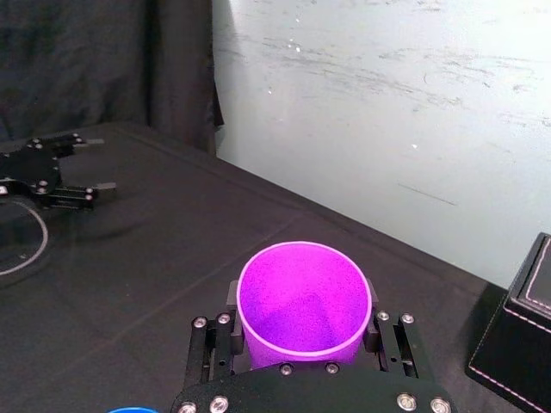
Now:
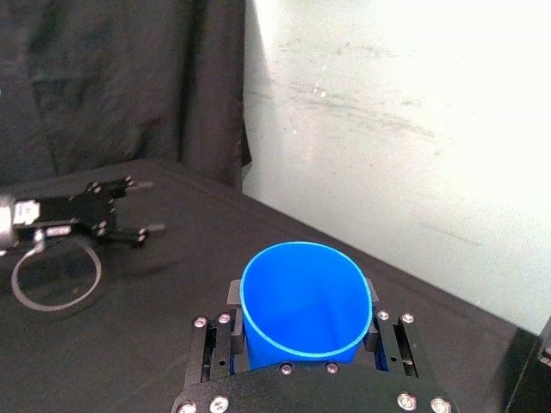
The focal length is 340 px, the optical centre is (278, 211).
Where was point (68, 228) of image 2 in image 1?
[3, 188]
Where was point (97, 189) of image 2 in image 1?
[39, 146]
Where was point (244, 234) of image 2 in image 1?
[211, 196]
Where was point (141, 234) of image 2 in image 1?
[88, 193]
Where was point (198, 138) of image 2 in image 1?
[167, 100]
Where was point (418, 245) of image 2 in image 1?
[395, 207]
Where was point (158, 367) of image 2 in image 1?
[111, 333]
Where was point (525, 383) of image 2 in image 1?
[489, 334]
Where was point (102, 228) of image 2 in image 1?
[42, 187]
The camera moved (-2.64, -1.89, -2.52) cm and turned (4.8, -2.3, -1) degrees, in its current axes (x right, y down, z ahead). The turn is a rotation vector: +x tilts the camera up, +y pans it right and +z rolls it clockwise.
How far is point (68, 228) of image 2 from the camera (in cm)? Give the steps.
Match in image 1: (3, 188)
Lens distortion: small
Without the rotation = (3, 188) rotated by (-4.8, 2.3, 1) degrees = (26, 212)
Disparity in x = 26 - 68 = -42 px
Pixels from centre = 26 - 278 = -252 px
Depth = (focal length * move right - pixels from centre * move ahead) / disparity = (340 * (-2.64) - (-252) * (-2.52)) / (-42) = (-897.6 - 635.04) / (-42) = -1532.64 / (-42) = 36.5 cm
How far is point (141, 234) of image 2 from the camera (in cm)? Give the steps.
Match in image 1: (88, 193)
Lens distortion: small
Without the rotation = (88, 193) rotated by (-4.8, 2.3, 1) degrees = (106, 218)
Disparity in x = 106 - 141 = -35 px
Pixels from centre = 106 - 278 = -172 px
Depth = (focal length * move right - pixels from centre * move ahead) / disparity = (340 * (-2.64) - (-172) * (-2.52)) / (-35) = (-897.6 - 433.44) / (-35) = -1331.04 / (-35) = 38.0 cm
